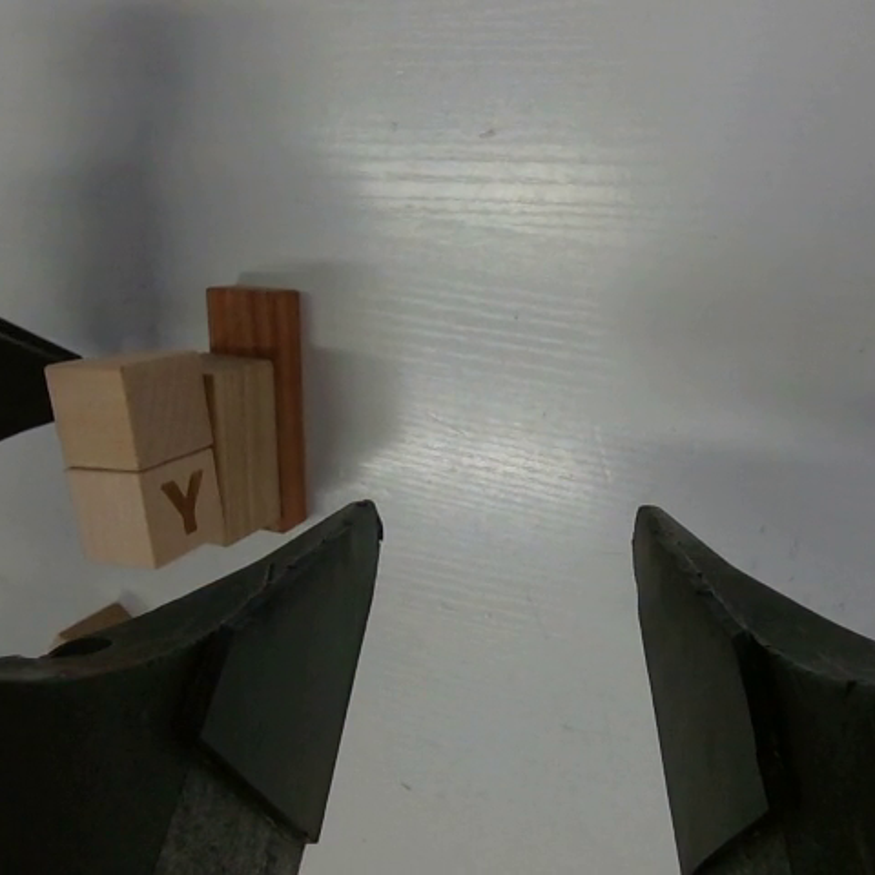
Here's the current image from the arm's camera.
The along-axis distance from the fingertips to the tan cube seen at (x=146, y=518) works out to 30 millimeters.
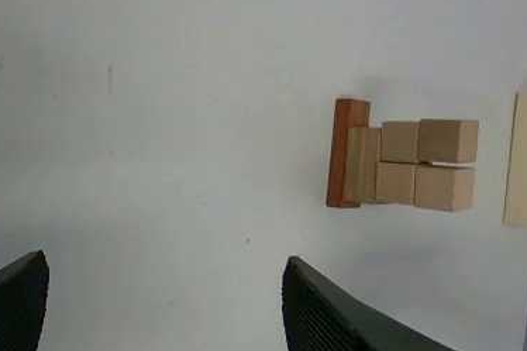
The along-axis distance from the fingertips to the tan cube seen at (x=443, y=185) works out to 172 millimeters.
